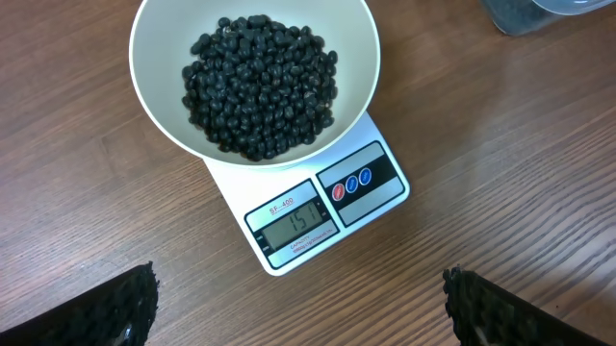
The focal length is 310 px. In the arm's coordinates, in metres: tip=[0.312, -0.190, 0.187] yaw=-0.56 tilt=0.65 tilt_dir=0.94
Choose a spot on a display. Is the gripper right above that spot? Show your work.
Display: at (293, 223)
Spot straight below the gripper: (296, 250)
Gap right in the picture: about -0.003 m
Gap up in the picture: about 0.023 m
Picture right, in the arm's axes = (cos(yaw), sin(yaw)) = (cos(-0.56), sin(-0.56)) = (0.847, -0.531)
Picture up, in the arm's axes = (-sin(yaw), cos(yaw)) = (0.531, 0.847)
Move = gap right * picture right + gap up * picture up = -0.003 * (0.847, -0.531) + 0.023 * (0.531, 0.847) = (0.010, 0.021) m
New position = tip + move = (0.312, -0.190) + (0.010, 0.021) = (0.322, -0.169) m
Distance to move = sqrt(0.010^2 + 0.021^2) = 0.023 m
Lined up (within 0.02 m)? 0.023 >= 0.02, so no
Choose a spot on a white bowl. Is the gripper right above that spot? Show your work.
White bowl: at (358, 48)
Spot straight below the gripper: (296, 250)
Gap right in the picture: about 0.045 m
Gap up in the picture: about 0.156 m
Picture right, in the arm's axes = (cos(yaw), sin(yaw)) = (cos(-0.56), sin(-0.56)) = (0.847, -0.531)
Picture up, in the arm's axes = (-sin(yaw), cos(yaw)) = (0.531, 0.847)
Move = gap right * picture right + gap up * picture up = 0.045 * (0.847, -0.531) + 0.156 * (0.531, 0.847) = (0.121, 0.108) m
New position = tip + move = (0.312, -0.190) + (0.121, 0.108) = (0.433, -0.082) m
Distance to move = sqrt(0.121^2 + 0.108^2) = 0.162 m
Lined up (within 0.02 m)? 0.162 >= 0.02, so no
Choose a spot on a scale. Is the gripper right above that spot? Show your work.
Scale: at (327, 208)
Spot straight below the gripper: (296, 250)
Gap right in the picture: about 0.028 m
Gap up in the picture: about 0.038 m
Picture right, in the arm's axes = (cos(yaw), sin(yaw)) = (cos(-0.56), sin(-0.56)) = (0.847, -0.531)
Picture up, in the arm's axes = (-sin(yaw), cos(yaw)) = (0.531, 0.847)
Move = gap right * picture right + gap up * picture up = 0.028 * (0.847, -0.531) + 0.038 * (0.531, 0.847) = (0.044, 0.017) m
New position = tip + move = (0.312, -0.190) + (0.044, 0.017) = (0.356, -0.173) m
Distance to move = sqrt(0.044^2 + 0.017^2) = 0.047 m
Lined up (within 0.02 m)? 0.047 >= 0.02, so no
